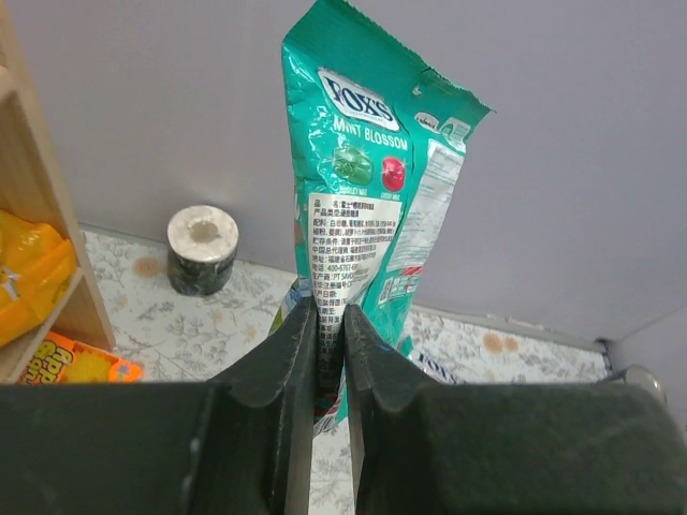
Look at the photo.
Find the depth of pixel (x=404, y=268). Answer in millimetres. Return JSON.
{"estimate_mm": 192}
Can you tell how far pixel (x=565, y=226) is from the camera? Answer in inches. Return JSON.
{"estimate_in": 24.2}
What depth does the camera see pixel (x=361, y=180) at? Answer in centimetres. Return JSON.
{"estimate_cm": 13.0}
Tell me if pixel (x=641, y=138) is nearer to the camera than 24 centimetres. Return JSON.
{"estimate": false}
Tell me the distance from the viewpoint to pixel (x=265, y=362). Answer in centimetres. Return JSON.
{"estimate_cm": 9.0}
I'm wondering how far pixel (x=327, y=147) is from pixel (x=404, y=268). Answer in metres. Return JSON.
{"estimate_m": 0.086}
